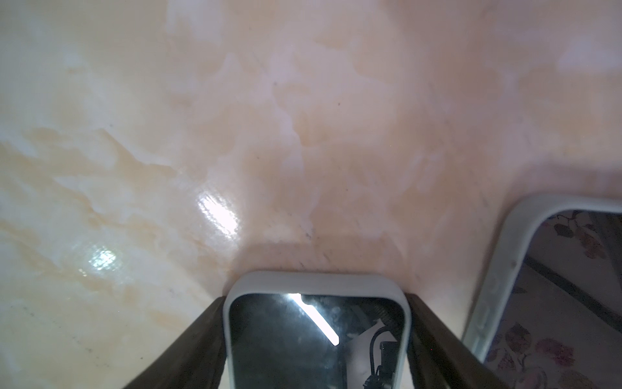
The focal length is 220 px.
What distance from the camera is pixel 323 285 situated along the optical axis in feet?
0.274

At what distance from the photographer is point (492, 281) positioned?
0.088m

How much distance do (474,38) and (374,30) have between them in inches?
1.27

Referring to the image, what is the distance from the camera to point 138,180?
8.2 cm

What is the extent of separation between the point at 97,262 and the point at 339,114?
11.5 centimetres

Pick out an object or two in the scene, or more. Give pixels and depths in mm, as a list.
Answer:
- pale grey-blue phone case (316, 281): 86 mm

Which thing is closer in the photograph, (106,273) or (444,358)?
(444,358)

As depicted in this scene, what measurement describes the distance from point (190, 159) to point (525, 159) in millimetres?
123

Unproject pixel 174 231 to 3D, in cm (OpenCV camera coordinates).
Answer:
(-5.6, 1.7, 8.7)

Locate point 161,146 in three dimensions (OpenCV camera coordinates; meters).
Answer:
(-0.055, -0.013, 0.078)

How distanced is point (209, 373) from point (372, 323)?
0.062m

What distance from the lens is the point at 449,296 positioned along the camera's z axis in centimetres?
9.6

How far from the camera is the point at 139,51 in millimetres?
70

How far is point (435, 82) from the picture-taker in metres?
0.073

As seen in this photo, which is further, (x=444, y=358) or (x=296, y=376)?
(x=296, y=376)

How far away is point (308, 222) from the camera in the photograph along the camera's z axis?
0.283ft

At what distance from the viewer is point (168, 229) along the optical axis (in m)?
0.087
